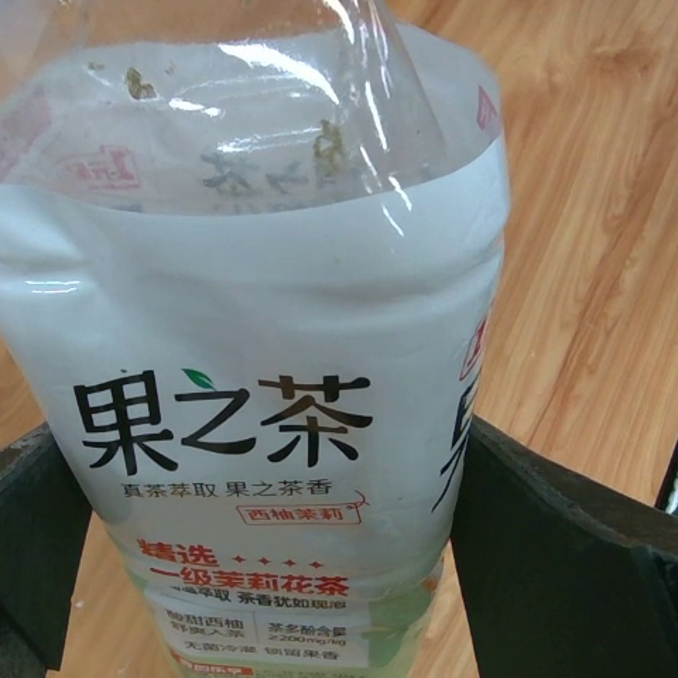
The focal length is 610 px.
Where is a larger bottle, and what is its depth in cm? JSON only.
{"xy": [228, 182], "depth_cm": 7.6}
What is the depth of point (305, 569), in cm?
11.6
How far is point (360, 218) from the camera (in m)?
0.070
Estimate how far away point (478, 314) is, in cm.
8.4
